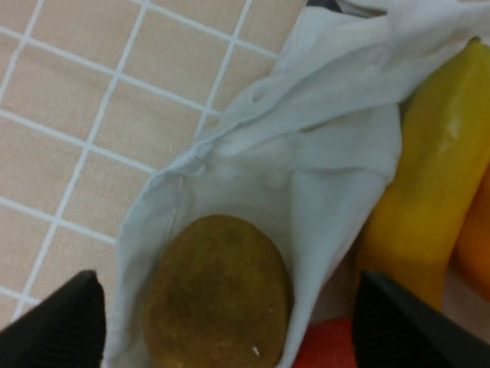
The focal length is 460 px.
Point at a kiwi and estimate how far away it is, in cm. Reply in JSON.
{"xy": [219, 294], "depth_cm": 13.8}
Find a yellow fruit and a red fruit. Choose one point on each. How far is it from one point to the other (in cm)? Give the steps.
Yellow fruit: pixel (439, 173), depth ≈ 16.0 cm
Red fruit: pixel (326, 345), depth ≈ 15.5 cm
Difference across the image ≈ 7.0 cm
Depth difference = 16.0 − 15.5 = 0.5 cm
Total distance = √(difference across the image² + depth difference²) = √(7.0² + 0.5²) = 7.0 cm
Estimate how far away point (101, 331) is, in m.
0.11
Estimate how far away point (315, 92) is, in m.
0.18
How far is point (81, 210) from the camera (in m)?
0.22
